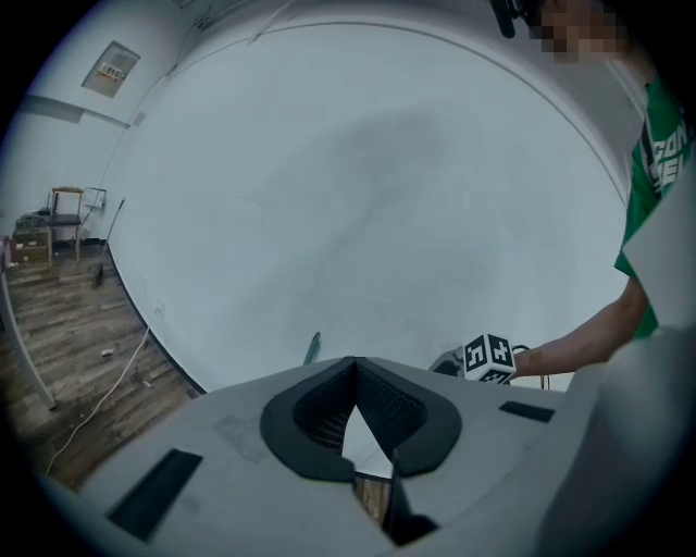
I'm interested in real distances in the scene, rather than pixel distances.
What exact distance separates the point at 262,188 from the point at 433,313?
61.9 centimetres

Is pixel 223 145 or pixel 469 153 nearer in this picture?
pixel 469 153

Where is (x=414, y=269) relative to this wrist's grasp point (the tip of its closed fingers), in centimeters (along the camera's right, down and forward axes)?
(15.9, -7.6, 29.8)

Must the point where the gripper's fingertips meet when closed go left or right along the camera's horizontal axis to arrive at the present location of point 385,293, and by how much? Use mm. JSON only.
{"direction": "right", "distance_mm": 85}

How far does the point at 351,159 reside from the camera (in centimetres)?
39.1

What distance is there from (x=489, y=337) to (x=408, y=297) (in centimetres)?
22.0

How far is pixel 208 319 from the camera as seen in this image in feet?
1.710

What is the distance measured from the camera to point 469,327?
40.6 centimetres

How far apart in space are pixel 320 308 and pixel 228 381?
590 millimetres

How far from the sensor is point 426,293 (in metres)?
0.411

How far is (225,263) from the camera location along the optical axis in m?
0.477

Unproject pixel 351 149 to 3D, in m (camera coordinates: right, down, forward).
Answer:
(0.004, -0.356, 0.387)

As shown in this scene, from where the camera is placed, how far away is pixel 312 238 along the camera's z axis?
0.431 meters

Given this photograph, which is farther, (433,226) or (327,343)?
(327,343)

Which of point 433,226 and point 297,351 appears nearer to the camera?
point 433,226

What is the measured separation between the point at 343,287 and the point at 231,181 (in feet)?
1.735

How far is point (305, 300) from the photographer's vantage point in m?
0.455

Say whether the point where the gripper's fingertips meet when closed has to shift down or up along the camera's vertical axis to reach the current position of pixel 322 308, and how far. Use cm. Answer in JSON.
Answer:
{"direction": "down", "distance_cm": 3.2}

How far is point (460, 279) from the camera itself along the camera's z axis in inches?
15.54

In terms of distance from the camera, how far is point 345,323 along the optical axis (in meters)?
0.449

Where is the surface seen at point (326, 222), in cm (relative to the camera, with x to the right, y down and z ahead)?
(-6.3, -14.8, 42.1)

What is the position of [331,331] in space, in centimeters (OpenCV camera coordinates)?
(-5.5, 15.4, 45.7)

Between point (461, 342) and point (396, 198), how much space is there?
0.449m

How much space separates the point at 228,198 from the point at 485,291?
2.799ft

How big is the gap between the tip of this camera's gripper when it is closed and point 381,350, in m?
0.378
